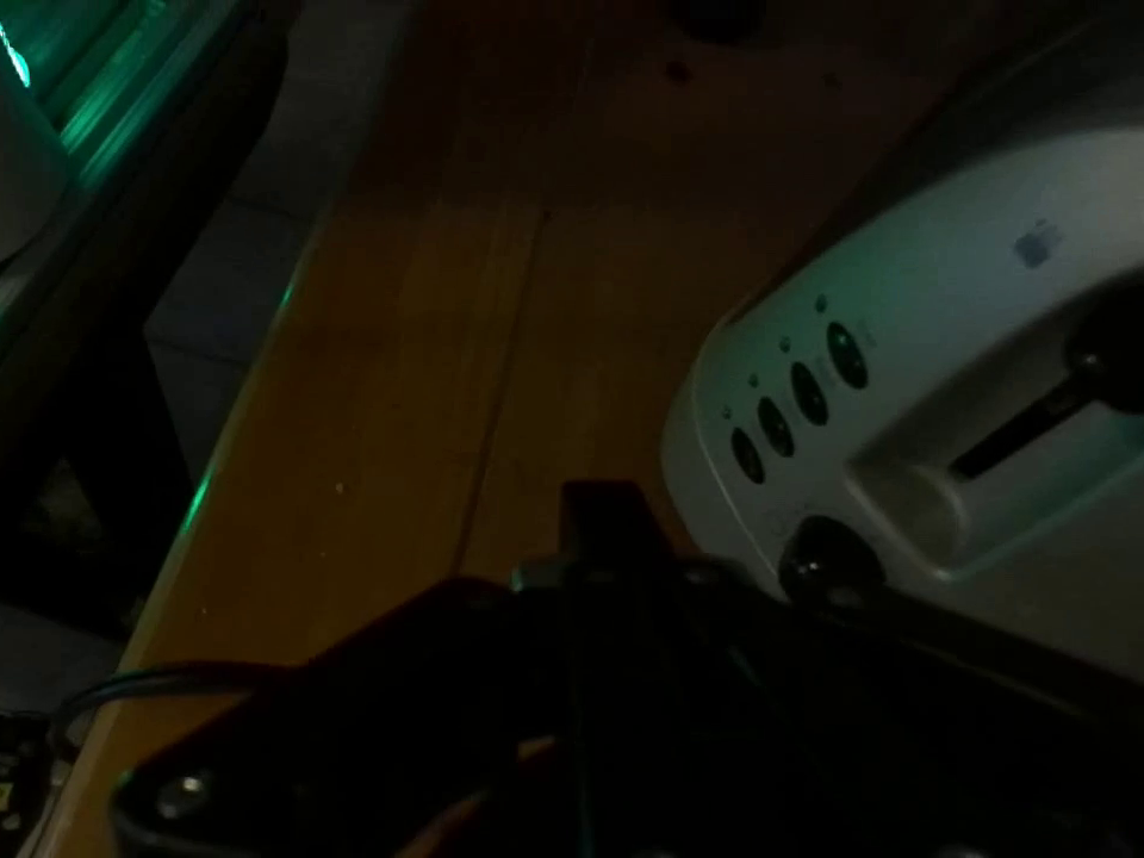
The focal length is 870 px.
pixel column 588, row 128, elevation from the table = 0.000 meters
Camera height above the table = 0.249 meters
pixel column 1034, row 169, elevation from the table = 0.148 meters
